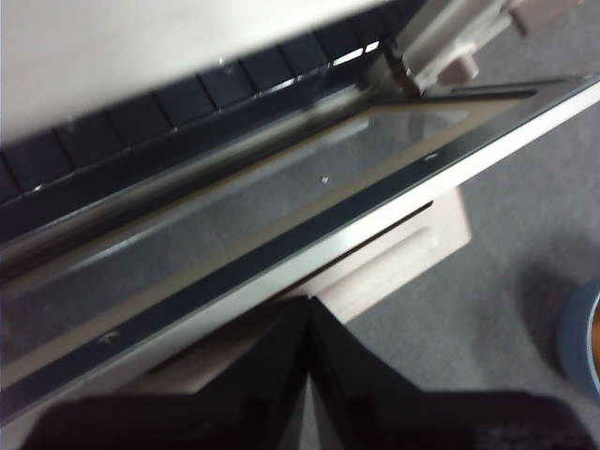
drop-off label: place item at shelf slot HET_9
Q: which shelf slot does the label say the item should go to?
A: it should go to shelf slot HET_9.
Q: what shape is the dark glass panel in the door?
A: it's a long, narrow rectangle.
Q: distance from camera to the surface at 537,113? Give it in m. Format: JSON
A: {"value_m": 0.147}
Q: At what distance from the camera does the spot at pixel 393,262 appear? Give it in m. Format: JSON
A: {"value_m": 0.159}
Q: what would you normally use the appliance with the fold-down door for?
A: it looks like an oven, so it's normally used for heating or baking food.
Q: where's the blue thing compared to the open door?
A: to the right of it
